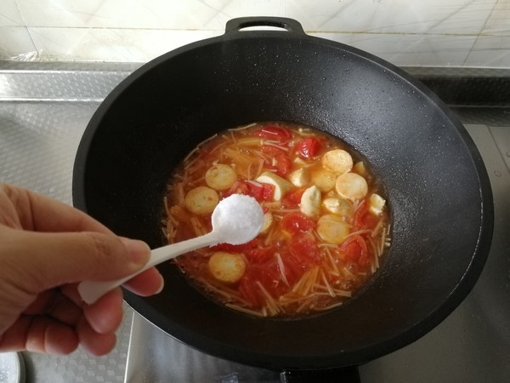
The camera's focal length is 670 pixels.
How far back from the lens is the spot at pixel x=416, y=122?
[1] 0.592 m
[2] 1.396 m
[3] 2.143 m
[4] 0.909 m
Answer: [1] 0.592 m
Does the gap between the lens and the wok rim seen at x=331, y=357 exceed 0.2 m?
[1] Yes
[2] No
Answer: [1] Yes
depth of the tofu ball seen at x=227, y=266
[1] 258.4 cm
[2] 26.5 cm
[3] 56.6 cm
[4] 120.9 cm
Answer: [3] 56.6 cm
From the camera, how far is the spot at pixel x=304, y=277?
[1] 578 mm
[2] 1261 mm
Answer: [1] 578 mm
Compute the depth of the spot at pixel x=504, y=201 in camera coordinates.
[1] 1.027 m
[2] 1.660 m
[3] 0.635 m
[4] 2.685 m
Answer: [3] 0.635 m
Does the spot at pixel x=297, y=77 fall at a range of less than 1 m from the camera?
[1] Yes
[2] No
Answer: [1] Yes
